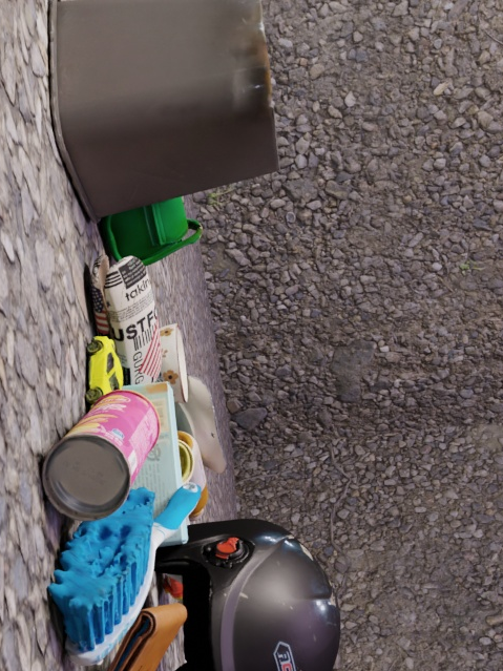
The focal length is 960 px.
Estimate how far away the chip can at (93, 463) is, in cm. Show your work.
Edges: (153, 406), (55, 508)
Actual size parallel to the image plane ≈ 12.2 cm
Apparent size = √((153 - 55)² + (508 - 406)²) = 141 px
Depth = focal length · actual size / apparent size = 960 · 12.2 / 141 = 83.1 cm
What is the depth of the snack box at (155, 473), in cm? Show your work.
Edges: (150, 383), (165, 545)
Actual size parallel to the image plane ≈ 17.4 cm
Apparent size = √((165 - 150)² + (545 - 383)²) = 163 px
Depth = focal length · actual size / apparent size = 960 · 17.4 / 163 = 102.5 cm
